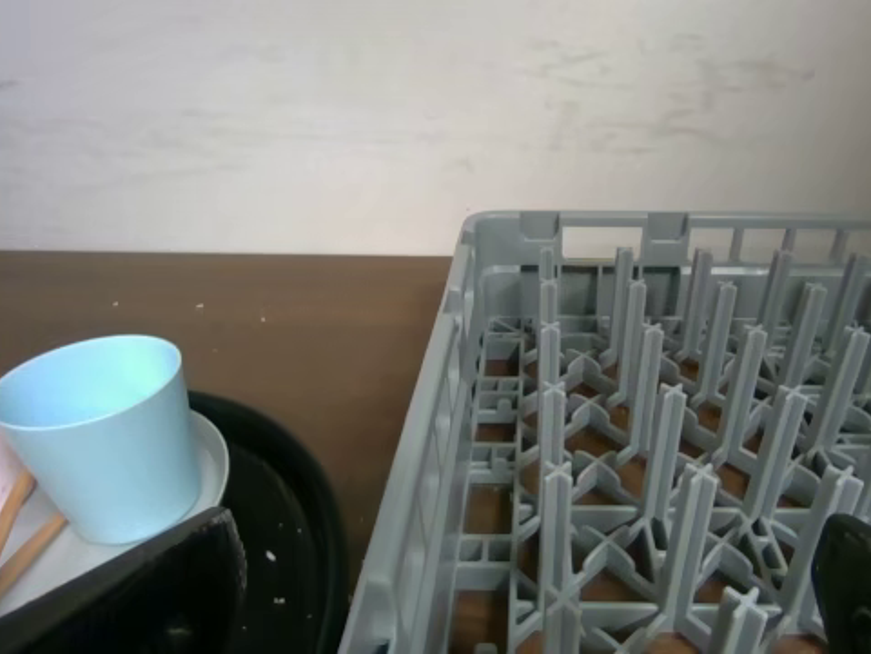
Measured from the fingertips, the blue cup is 23.4 centimetres away.
